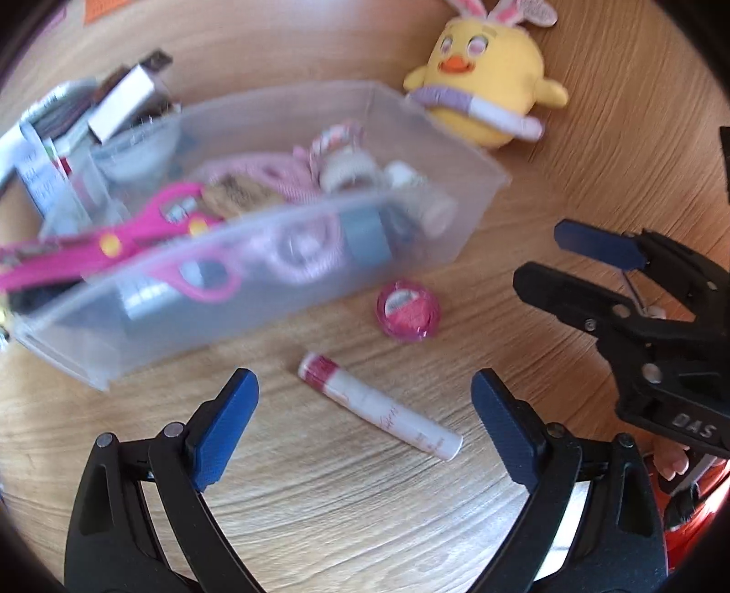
[INFO] the round pink jar real width: 1.4 inches
[INFO] closer one (the yellow chick plush, the round pink jar): The round pink jar
[INFO] distance between the round pink jar at pixel (x=407, y=310) and the red cap at pixel (x=379, y=406): 2.2 inches
[INFO] depth to the red cap: 4.6 inches
